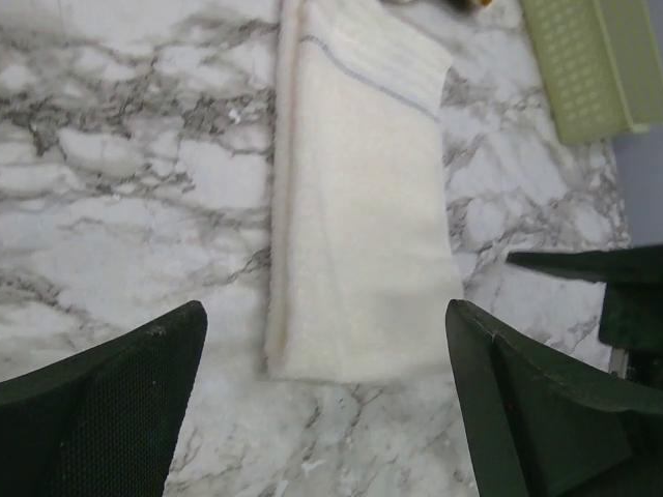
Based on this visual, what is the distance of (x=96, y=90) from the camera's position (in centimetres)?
23.9

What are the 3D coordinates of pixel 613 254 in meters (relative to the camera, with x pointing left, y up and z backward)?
(-0.155, -0.003, -0.239)

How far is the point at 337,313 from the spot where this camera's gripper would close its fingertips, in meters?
0.149

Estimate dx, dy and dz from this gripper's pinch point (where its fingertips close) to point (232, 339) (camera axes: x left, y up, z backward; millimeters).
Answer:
(55, -32, -110)

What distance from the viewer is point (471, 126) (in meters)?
0.450

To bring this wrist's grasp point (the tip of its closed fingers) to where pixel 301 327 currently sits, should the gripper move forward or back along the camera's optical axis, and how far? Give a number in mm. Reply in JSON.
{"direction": "forward", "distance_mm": 127}

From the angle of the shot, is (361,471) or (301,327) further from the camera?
(361,471)

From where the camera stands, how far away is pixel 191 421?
23.8cm

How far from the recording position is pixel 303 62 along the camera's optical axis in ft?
1.054

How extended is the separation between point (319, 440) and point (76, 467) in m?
0.224

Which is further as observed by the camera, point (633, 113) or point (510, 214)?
point (633, 113)

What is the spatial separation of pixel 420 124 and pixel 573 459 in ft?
1.165

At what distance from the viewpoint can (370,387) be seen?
0.313 meters

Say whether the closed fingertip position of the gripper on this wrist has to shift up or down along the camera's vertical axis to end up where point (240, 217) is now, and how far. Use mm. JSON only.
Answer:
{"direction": "up", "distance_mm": 39}

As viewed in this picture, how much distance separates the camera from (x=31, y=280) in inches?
8.13

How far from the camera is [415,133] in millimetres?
385

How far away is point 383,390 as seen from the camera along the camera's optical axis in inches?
12.59

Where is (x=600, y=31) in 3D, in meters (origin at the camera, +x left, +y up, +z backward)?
(-0.307, 0.248, -0.501)

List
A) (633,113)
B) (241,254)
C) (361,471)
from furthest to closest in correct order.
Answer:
(633,113), (361,471), (241,254)

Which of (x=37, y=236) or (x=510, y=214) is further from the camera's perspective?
(x=510, y=214)

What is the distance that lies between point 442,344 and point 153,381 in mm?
287

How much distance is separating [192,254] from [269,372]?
8.2 centimetres

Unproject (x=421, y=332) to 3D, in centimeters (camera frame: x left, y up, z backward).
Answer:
(-7.0, -6.5, -34.5)

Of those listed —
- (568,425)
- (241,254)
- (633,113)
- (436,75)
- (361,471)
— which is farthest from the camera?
(633,113)

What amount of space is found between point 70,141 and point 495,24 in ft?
1.583

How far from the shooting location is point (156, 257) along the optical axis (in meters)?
0.242

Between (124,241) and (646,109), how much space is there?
731 millimetres
